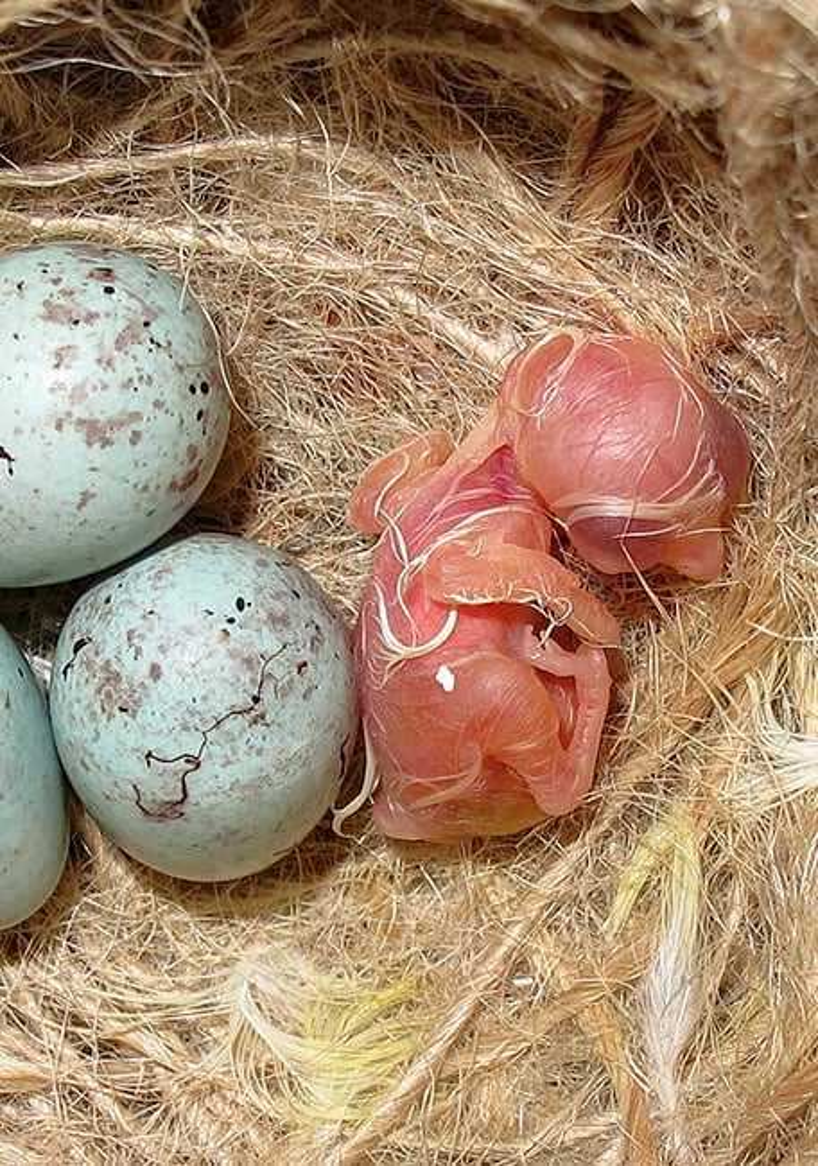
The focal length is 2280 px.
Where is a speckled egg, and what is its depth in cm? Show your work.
Pixel: (205, 707)
Edges: (205, 535), (205, 879)
Size in pixels = 879 - 535 = 344 px
Actual size ≈ 1.6 cm
Depth = focal length × actual size / size in pixels = 2280 × 1.6 / 344 = 10.6 cm
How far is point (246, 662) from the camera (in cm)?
10.2
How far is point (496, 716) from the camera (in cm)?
10.4
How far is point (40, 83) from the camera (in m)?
0.110
